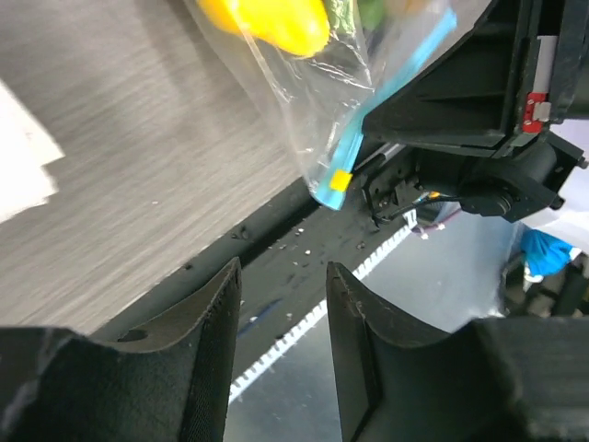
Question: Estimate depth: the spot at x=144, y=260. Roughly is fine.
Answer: 11 inches.

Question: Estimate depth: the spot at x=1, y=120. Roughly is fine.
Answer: 6 inches.

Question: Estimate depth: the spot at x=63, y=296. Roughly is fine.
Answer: 10 inches.

